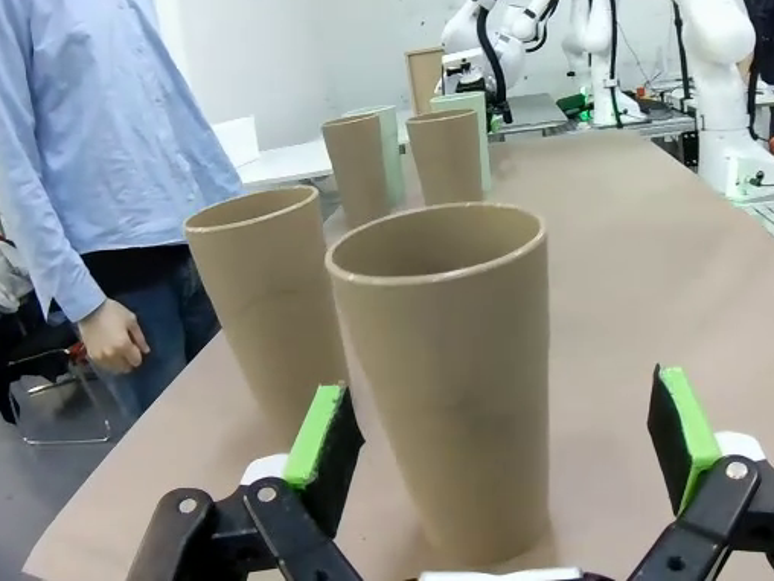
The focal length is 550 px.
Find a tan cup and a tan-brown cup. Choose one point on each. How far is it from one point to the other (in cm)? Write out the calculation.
Tan cup: pixel (442, 138), depth ≈ 62.0 cm
Tan-brown cup: pixel (439, 287), depth ≈ 18.5 cm
Difference in the image plane ≈ 11.9 cm
Depth difference = 62.0 − 18.5 = 43.5 cm
Total distance = √(difference in the image plane² + depth difference²) = √(11.9² + 43.5²) = 45.1 cm
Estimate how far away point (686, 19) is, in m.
1.009
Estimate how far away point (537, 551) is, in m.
0.241
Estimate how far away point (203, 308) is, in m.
0.938
